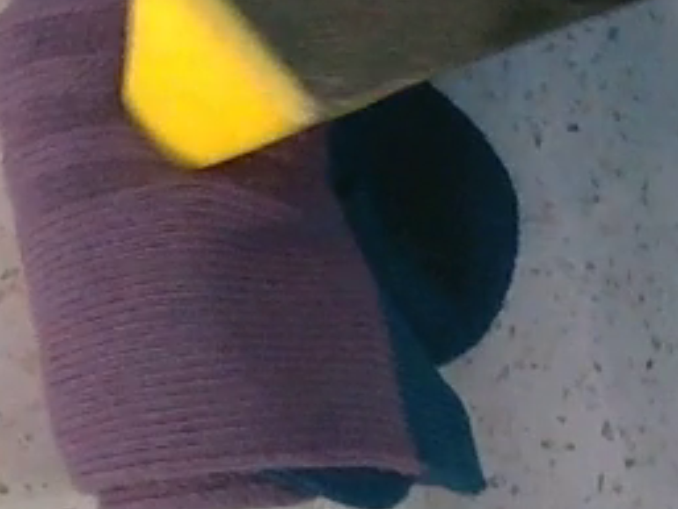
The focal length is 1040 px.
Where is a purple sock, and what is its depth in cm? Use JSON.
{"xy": [204, 301], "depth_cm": 14.8}
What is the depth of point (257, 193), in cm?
15.4
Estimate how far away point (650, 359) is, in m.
0.249
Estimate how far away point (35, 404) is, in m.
0.181
